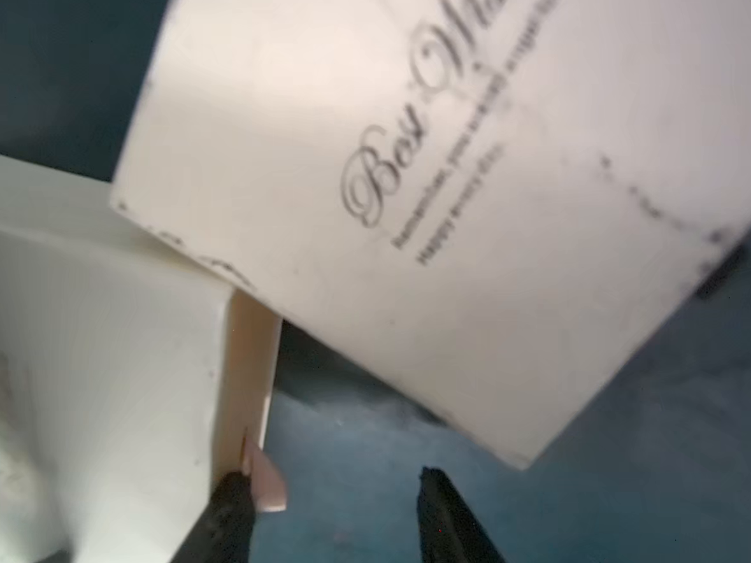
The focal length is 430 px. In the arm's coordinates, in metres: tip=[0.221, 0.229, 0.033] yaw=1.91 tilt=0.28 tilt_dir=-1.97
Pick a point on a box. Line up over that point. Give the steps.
Box: at (485, 99)
Where the gripper would land: (337, 429)
Offset right in the picture ≈ 0.025 m
Offset up in the picture ≈ 0.078 m
Picture right, in the arm's axes = (cos(yaw), sin(yaw)) = (cos(1.91), sin(1.91)) = (-0.333, 0.943)
Picture up, in the arm's axes = (-sin(yaw), cos(yaw)) = (-0.943, -0.333)
Move = offset right × picture right + offset up × picture up = 0.025 × (-0.333, 0.943) + 0.078 × (-0.943, -0.333) = (-0.082, -0.002) m
New position = tip + move = (0.221, 0.229) + (-0.082, -0.002) = (0.139, 0.227) m
Length of the move = √((-0.082)² + (-0.002)²) = 0.082 m
Lined up before moving (within 0.02 m)? 0.082 ≥ 0.02, so no
